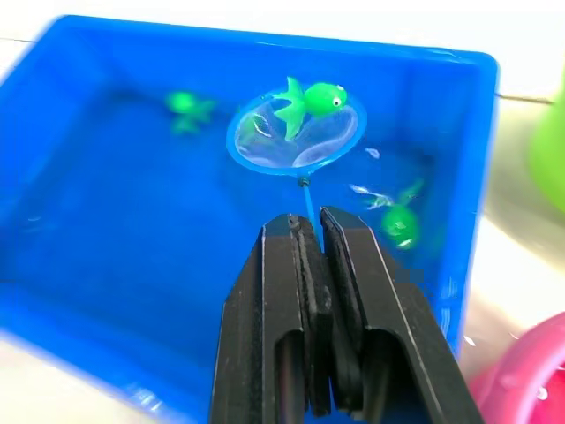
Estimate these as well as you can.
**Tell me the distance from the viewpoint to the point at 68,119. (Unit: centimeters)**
27.2 centimeters

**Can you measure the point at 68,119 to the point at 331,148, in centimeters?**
22.1 centimeters

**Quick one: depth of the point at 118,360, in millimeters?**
135 millimeters

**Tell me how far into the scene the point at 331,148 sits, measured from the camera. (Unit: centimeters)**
17.7 centimeters

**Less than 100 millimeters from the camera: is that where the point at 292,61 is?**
no

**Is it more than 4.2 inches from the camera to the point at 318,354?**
no

